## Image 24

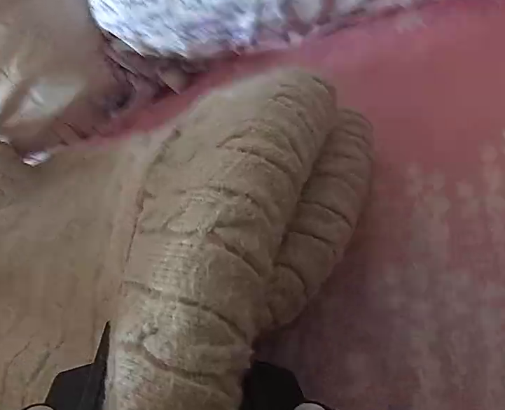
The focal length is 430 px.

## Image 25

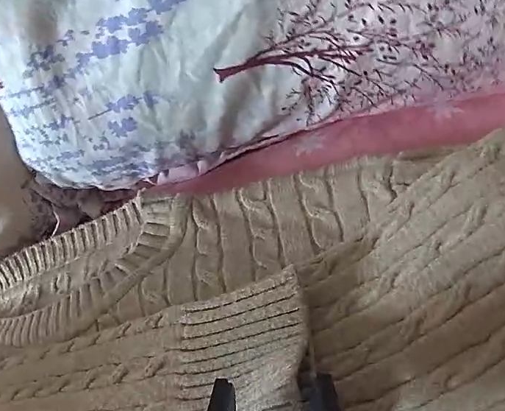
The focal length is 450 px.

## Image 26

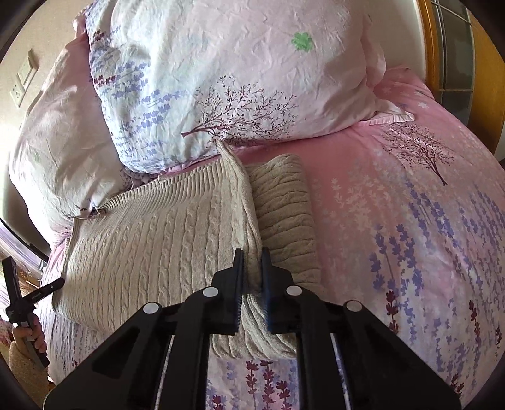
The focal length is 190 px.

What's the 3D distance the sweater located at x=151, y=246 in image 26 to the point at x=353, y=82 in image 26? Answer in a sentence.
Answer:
That's roughly 308 millimetres.
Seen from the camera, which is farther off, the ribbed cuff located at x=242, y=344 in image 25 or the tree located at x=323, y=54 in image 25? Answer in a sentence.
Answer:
The tree sits farther back.
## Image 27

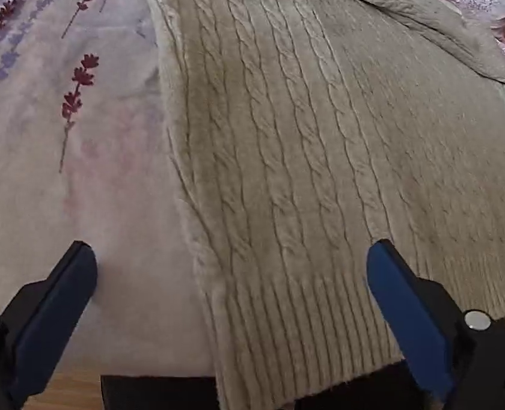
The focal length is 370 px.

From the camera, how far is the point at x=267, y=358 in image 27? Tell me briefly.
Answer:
Depth: 131 millimetres.
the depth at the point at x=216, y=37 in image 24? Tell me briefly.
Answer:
About 223 millimetres from the camera.
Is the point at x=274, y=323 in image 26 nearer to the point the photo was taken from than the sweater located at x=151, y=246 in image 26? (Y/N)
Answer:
Y
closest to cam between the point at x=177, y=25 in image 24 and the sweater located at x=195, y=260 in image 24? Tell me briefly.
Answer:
Going with the sweater located at x=195, y=260 in image 24.
